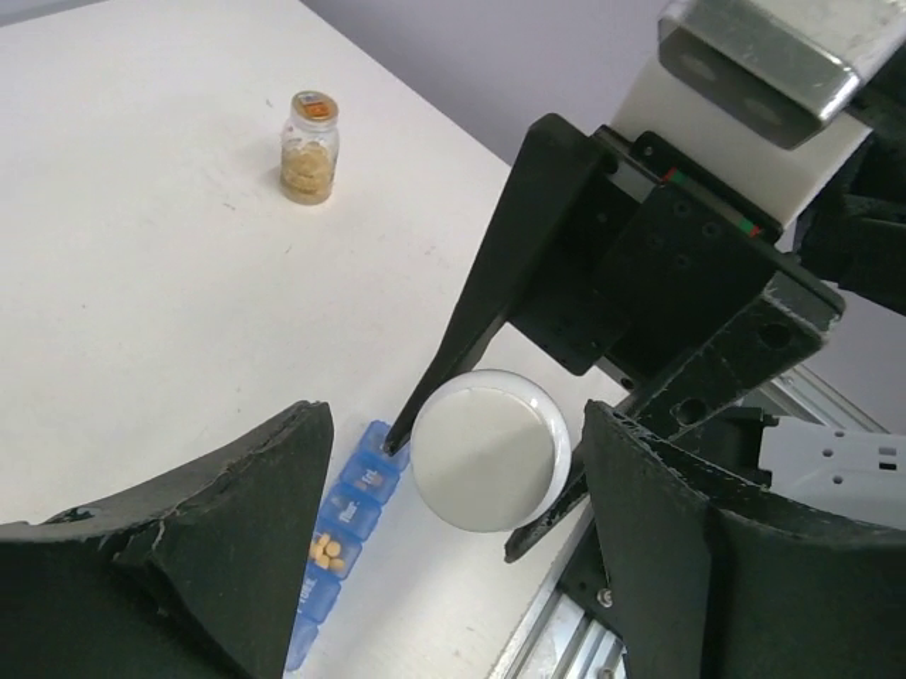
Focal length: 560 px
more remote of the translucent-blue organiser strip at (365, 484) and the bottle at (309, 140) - The bottle.
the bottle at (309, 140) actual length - 101 mm.
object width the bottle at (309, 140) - 49 mm.
